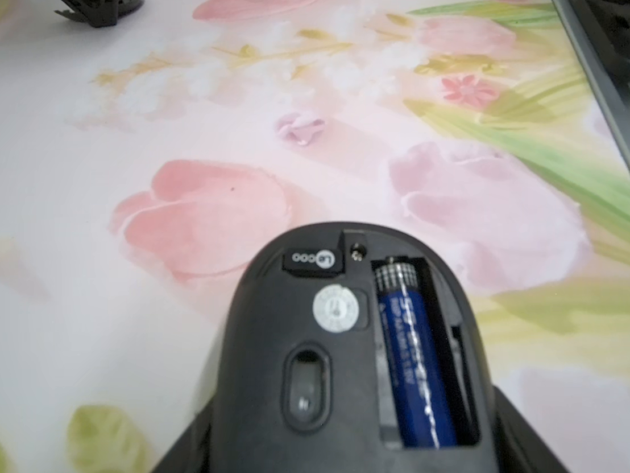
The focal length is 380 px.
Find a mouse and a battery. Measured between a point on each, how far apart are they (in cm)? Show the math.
Mouse: pixel (291, 333), depth ≈ 7.5 cm
Battery: pixel (413, 361), depth ≈ 7.5 cm
Offset across the image ≈ 2.4 cm
Depth offset = 7.5 - 7.5 = 0.0 cm
Straight-line distance = √(offset across the image² + depth offset²) = √(2.4² + 0.0²) = 2.4 cm
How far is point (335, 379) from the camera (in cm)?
7.1
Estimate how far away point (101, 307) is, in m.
0.118
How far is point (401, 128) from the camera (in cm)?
17.6
